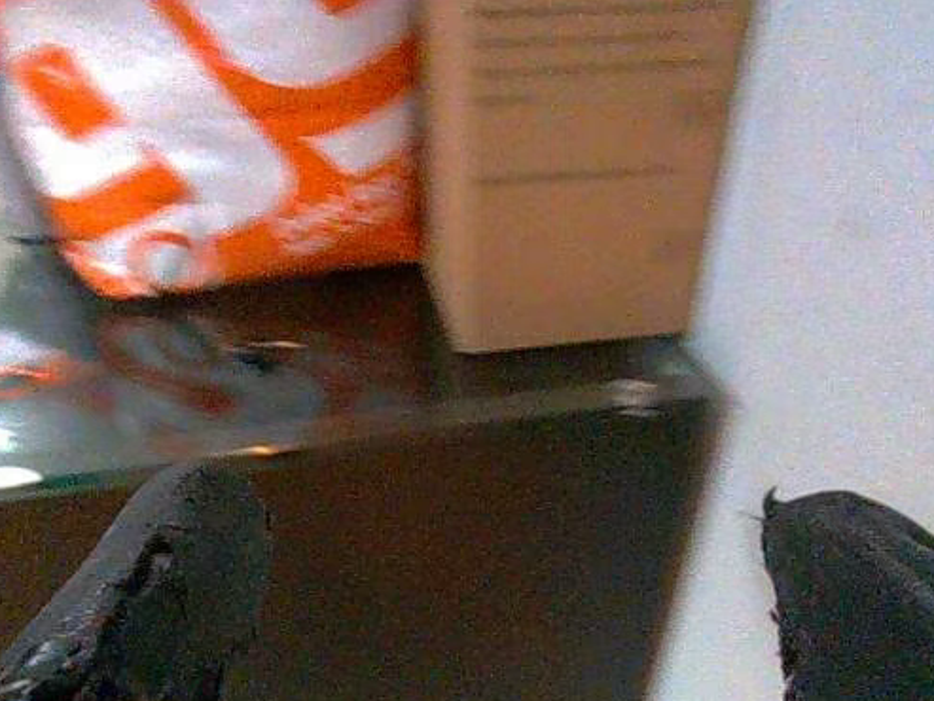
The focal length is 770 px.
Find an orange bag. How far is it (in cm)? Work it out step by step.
Position in the image: (209, 141)
Opposite edges: (18, 148), (412, 141)
Apparent size = √((412 - 18)² + (148 - 141)²) = 394 px
Physical size ≈ 28.9 cm
Depth = focal length × physical size / apparent size = 770 × 28.9 / 394 = 56.5 cm
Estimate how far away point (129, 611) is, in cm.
6.6
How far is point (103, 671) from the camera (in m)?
0.06
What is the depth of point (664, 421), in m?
0.49
